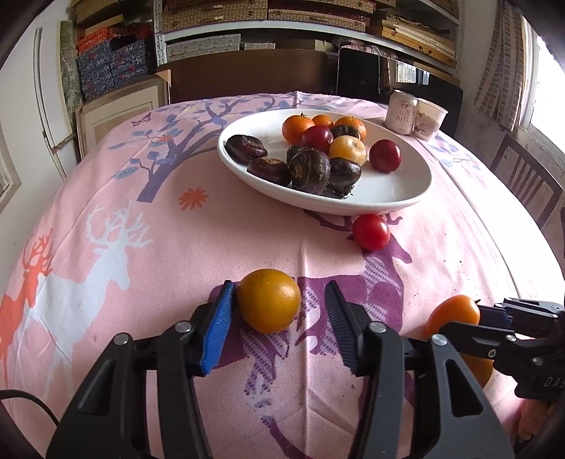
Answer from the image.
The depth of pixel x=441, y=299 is 135 millimetres.
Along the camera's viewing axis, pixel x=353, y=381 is 102 millimetres out.
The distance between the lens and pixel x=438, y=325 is 101 millimetres.
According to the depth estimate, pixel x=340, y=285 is 148 millimetres from the camera.
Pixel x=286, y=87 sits 955 millimetres from the camera.
